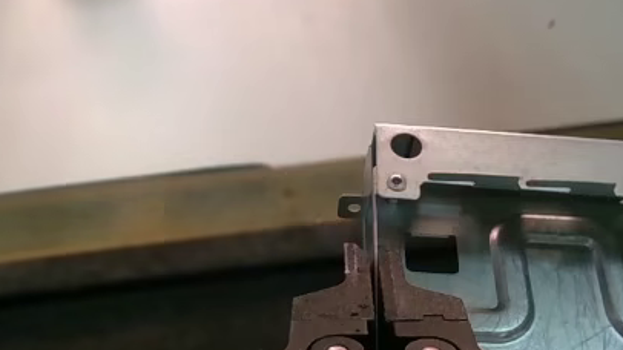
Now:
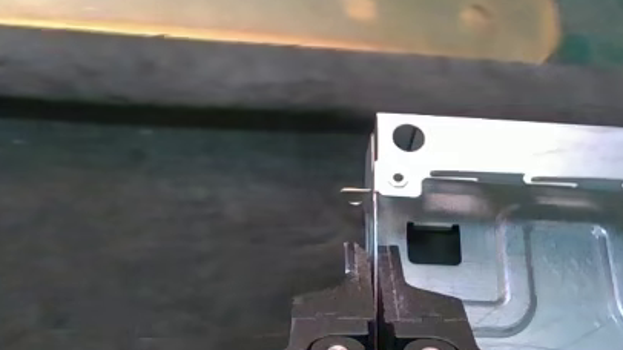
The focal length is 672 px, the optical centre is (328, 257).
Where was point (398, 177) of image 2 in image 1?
moved
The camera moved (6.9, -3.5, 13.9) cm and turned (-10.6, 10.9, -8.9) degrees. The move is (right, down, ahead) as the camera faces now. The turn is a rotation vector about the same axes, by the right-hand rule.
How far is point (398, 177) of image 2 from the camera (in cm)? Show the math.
Same point in image 1: it moved, so can't triangulate
Depth: about 16.5 cm
